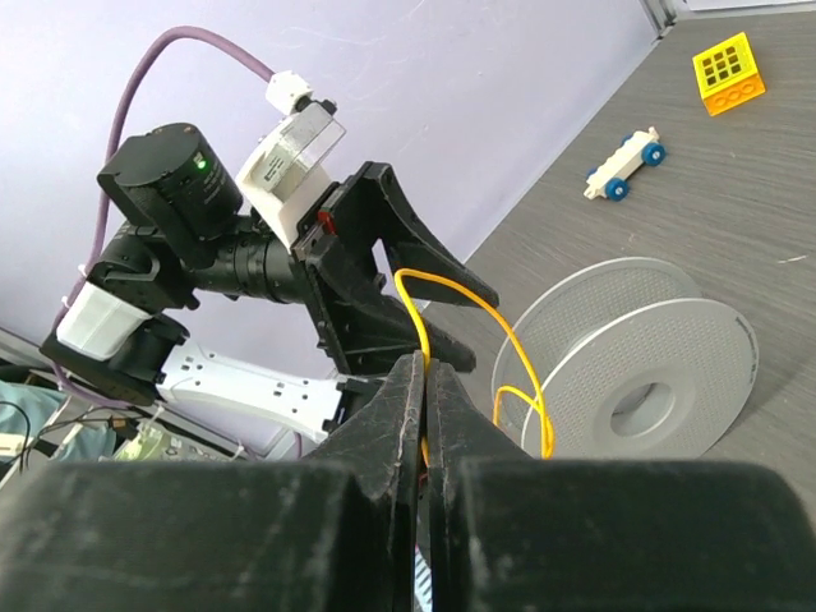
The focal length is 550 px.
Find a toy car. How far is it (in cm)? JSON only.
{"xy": [641, 150], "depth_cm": 70.5}
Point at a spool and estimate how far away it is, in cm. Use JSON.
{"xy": [641, 350], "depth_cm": 37.5}
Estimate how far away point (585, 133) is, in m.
0.853
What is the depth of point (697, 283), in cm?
57.1
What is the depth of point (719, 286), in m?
0.552
